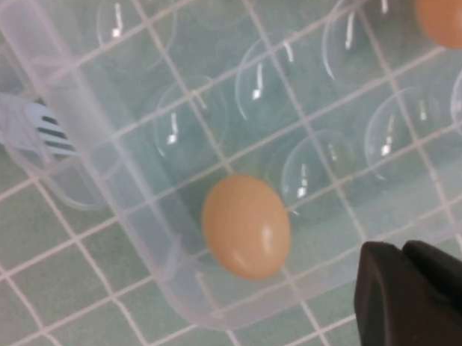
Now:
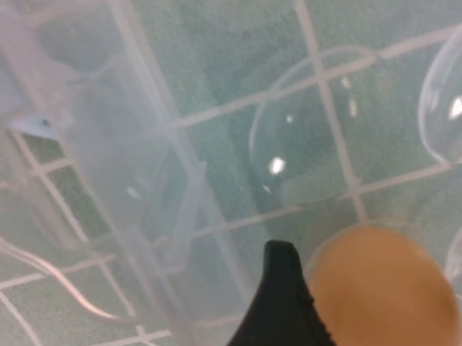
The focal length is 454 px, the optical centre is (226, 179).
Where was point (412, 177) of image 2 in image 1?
[254, 147]
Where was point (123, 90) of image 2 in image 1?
[84, 120]
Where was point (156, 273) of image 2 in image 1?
[115, 242]
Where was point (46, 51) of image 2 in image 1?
[38, 103]
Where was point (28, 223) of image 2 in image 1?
[28, 219]
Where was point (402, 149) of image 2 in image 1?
[244, 131]
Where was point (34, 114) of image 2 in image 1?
[32, 139]
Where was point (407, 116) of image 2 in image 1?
[240, 111]
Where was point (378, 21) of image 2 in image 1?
[212, 64]
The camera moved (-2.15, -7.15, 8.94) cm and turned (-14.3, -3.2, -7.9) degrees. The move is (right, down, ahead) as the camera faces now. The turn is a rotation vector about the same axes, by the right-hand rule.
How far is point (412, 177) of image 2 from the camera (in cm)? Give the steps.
Match in image 1: (254, 147)
Lens distortion: small
With the camera's turn undone = (254, 147) rotated by (14.3, 3.2, 7.9) degrees = (294, 35)
Shift in y = 35 − 177 = -142 px
Pixels from centre = 35 − 179 = -144 px
Depth = (focal length × move down − pixels from centre × move ahead) / shift = (454 × (-7.15) − (-144) × 8.94) / (-142) = (-3246.1 − (-1287.36)) / (-142) = -1958.74 / (-142) = 13.8 cm
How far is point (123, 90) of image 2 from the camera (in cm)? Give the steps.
Match in image 1: (84, 120)
Lens distortion: small
With the camera's turn undone = (84, 120) rotated by (14.3, 3.2, 7.9) degrees = (120, -18)
Shift in y = -18 − 90 = -108 px
Pixels from centre = -18 − 179 = -197 px
Depth = (focal length × move down − pixels from centre × move ahead) / shift = (454 × (-7.15) − (-197) × 8.94) / (-108) = (-3246.1 − (-1761.18)) / (-108) = -1484.92 / (-108) = 13.7 cm
